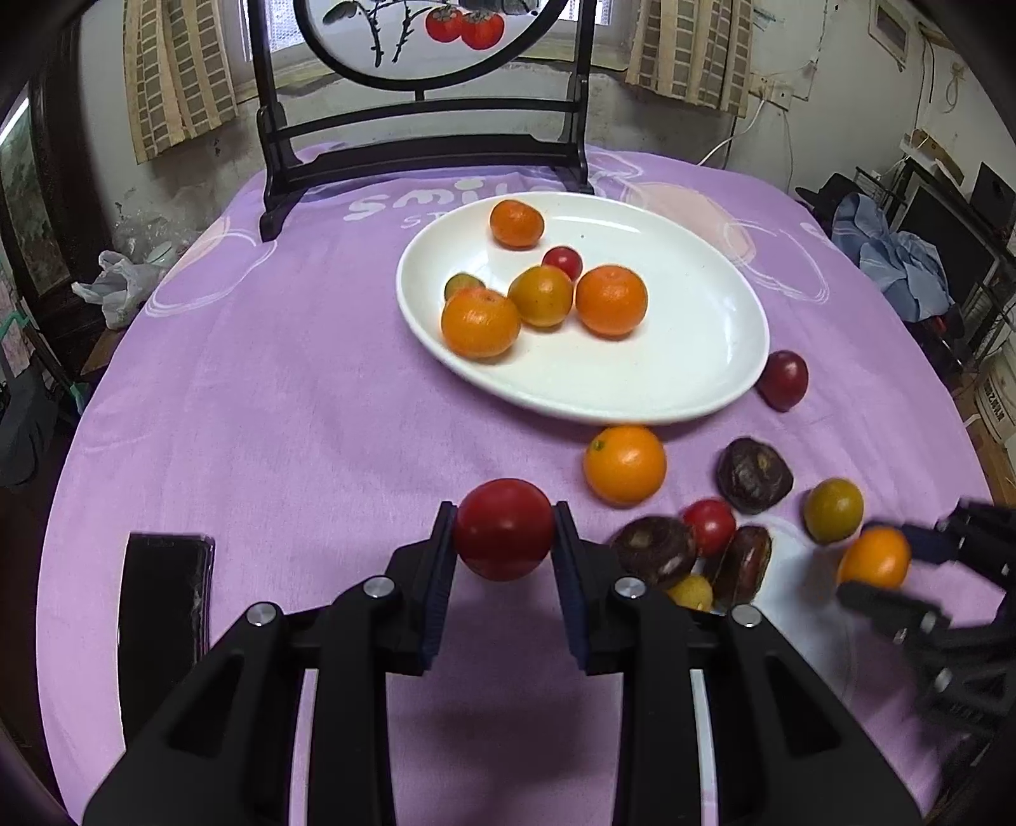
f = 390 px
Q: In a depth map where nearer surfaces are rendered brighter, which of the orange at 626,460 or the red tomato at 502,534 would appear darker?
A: The orange
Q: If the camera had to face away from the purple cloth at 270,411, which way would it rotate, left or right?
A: Right
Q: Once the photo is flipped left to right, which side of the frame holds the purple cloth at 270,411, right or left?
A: Right
